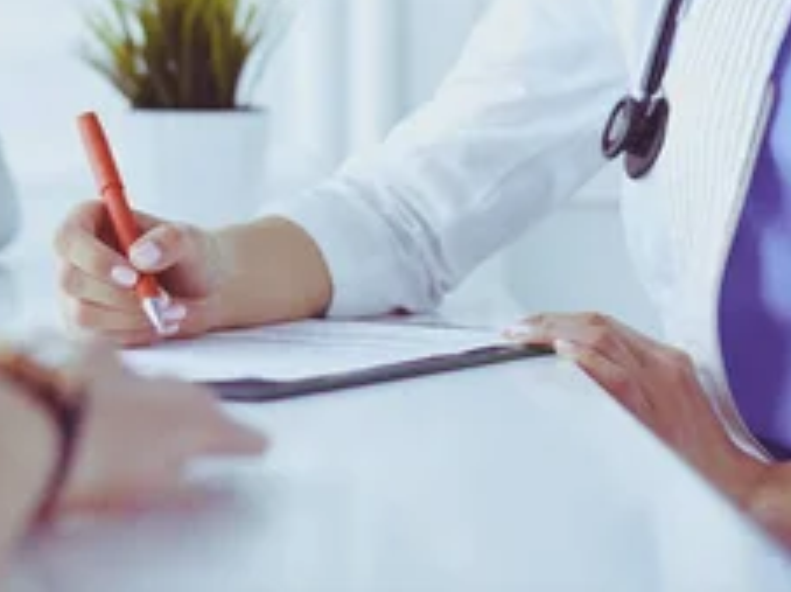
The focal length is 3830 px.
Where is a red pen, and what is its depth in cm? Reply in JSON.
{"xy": [120, 215], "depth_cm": 247.2}
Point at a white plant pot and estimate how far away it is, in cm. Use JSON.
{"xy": [194, 162], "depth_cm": 288.6}
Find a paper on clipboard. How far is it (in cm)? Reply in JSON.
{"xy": [306, 348], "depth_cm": 235.7}
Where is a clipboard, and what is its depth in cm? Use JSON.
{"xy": [355, 380], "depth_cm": 221.0}
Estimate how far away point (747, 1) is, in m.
2.592
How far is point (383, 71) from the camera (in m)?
3.433
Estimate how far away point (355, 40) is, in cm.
345.4
